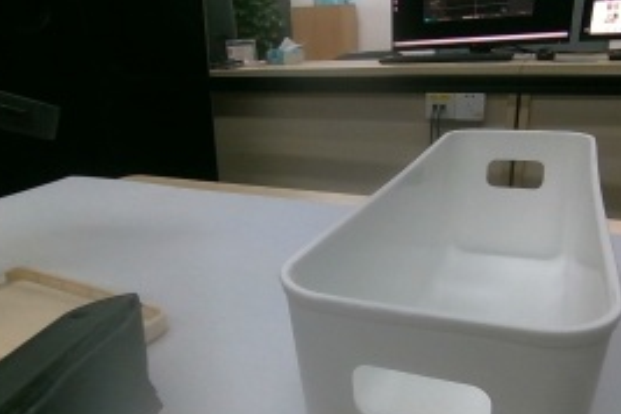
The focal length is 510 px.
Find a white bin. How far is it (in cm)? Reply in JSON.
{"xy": [454, 291], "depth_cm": 34.1}
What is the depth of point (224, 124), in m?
1.84
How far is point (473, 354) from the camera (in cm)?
13.2
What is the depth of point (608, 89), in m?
1.02
